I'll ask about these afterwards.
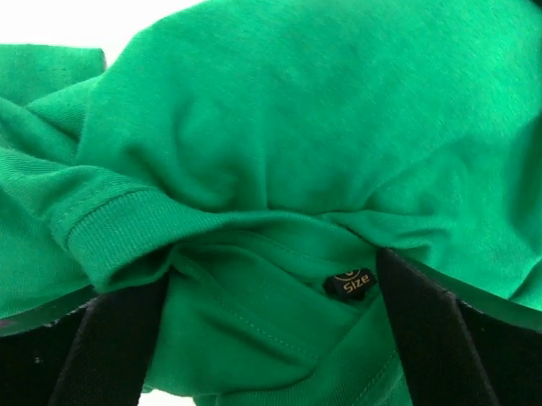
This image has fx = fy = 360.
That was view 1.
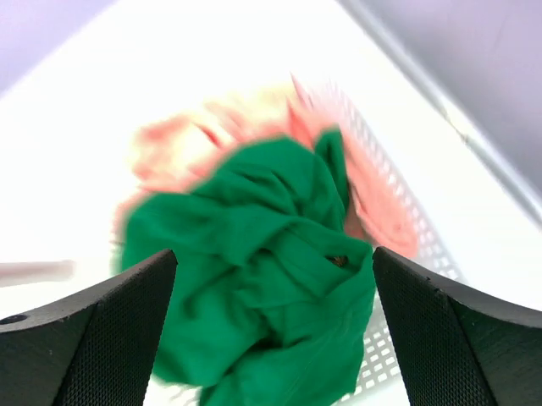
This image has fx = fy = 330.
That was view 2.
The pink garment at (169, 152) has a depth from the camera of 32 cm.
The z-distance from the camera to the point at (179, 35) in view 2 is 43 cm.
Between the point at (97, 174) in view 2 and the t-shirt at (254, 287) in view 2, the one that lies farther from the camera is the point at (97, 174) in view 2.
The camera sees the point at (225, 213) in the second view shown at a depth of 23 cm.
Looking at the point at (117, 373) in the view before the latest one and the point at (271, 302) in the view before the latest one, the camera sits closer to the point at (117, 373) in the view before the latest one.
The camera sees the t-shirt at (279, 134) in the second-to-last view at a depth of 11 cm.
